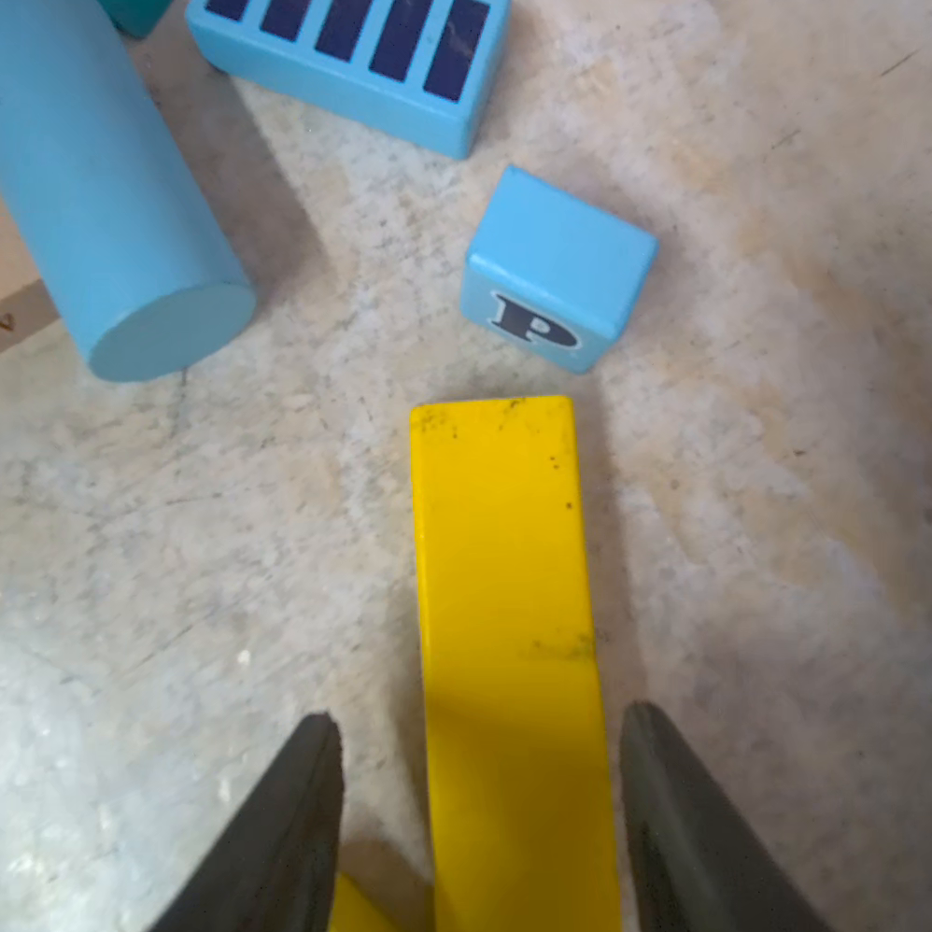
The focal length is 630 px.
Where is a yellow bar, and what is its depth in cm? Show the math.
Pixel: (515, 720)
Opposite edges: (425, 694), (599, 685)
Apparent span = sqrt((599 - 425)^2 + (694 - 685)^2) = 174 px
Physical span ≈ 3.0 cm
Depth = focal length * physical span / apparent span = 630 * 3.0 / 174 = 10.9 cm
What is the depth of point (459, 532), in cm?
10.9
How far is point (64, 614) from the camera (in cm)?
11.5
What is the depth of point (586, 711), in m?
0.106
